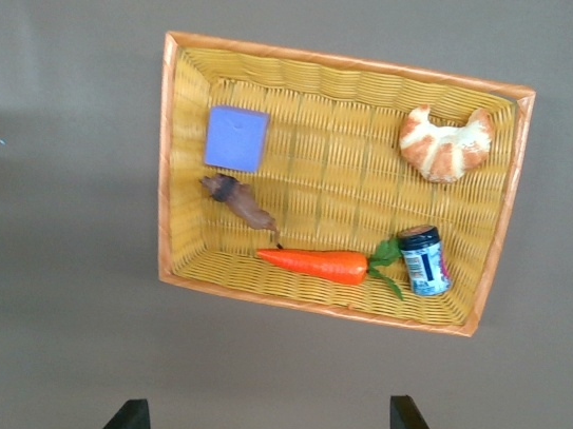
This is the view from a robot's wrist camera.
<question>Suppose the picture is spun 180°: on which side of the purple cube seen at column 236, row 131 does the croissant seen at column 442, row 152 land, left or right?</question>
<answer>left</answer>
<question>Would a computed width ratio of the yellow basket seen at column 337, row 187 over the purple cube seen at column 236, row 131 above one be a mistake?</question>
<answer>no</answer>
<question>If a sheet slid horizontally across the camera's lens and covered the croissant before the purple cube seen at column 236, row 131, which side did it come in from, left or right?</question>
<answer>right</answer>
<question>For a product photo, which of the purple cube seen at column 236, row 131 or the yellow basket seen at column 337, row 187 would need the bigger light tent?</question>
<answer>the yellow basket</answer>
